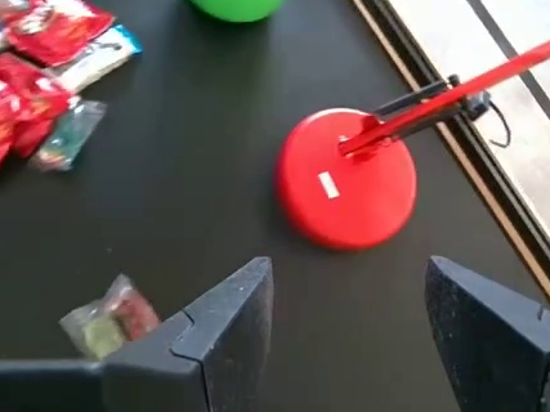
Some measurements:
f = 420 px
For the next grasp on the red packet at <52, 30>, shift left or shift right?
Hmm, left.
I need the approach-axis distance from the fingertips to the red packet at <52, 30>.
12.1 in forward.
